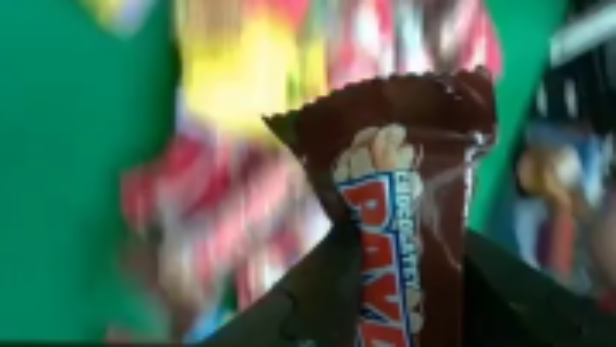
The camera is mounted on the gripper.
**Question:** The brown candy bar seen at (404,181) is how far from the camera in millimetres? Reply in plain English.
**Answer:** Depth: 82 mm.

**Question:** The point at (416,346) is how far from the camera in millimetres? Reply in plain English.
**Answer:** Maybe 84 mm.

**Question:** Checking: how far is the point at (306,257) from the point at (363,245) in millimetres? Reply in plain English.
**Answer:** ~10 mm

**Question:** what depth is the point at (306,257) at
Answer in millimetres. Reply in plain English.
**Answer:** Somewhere near 83 mm.

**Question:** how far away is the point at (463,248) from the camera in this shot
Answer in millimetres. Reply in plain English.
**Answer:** It's 84 mm away.

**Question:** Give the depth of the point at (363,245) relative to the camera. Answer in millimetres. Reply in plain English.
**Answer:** I'd estimate 84 mm.

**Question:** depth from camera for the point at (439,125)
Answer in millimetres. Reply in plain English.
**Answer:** Maybe 82 mm.

